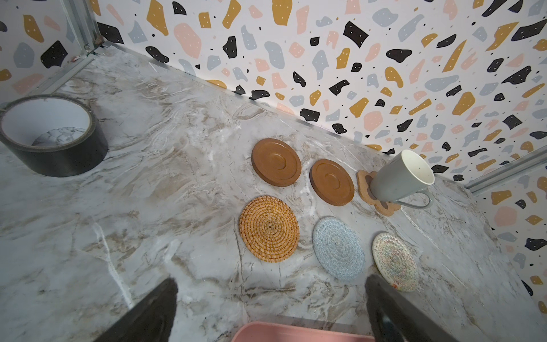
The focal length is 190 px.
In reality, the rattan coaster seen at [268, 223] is 4.0 inches wide.
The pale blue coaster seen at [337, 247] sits 13.8 inches from the camera.
